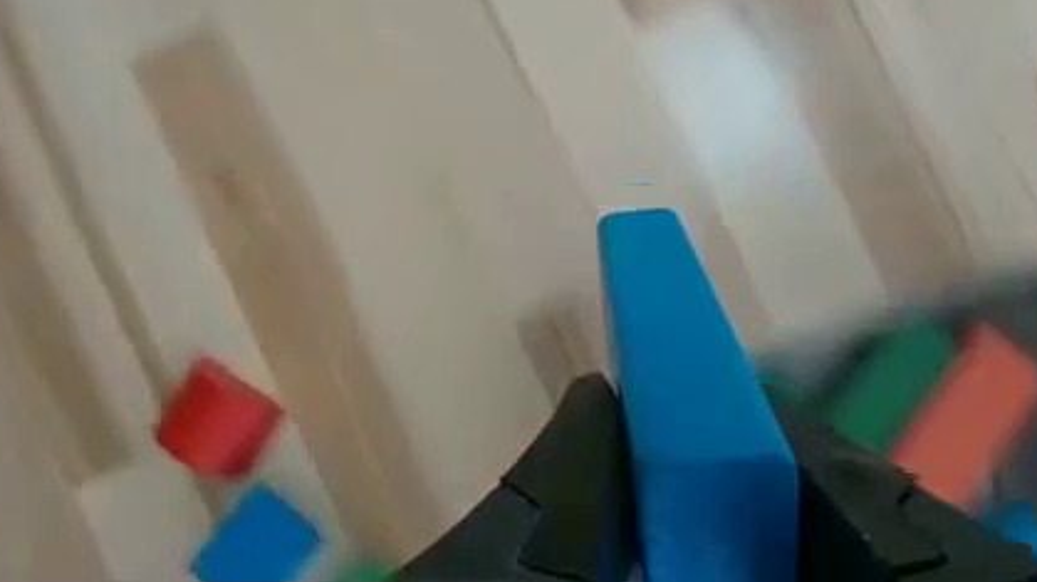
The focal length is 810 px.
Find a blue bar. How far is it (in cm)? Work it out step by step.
Location: (676, 459)
Opposite edges: (629, 442), (778, 422)
Apparent span = √((778 − 629)² + (442 − 422)²) = 150 px
True span ≈ 1.5 cm
Depth = focal length × true span / apparent span = 810 × 1.5 / 150 = 8.1 cm
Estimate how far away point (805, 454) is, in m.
0.08
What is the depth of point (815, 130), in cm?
30.0
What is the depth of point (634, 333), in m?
0.10
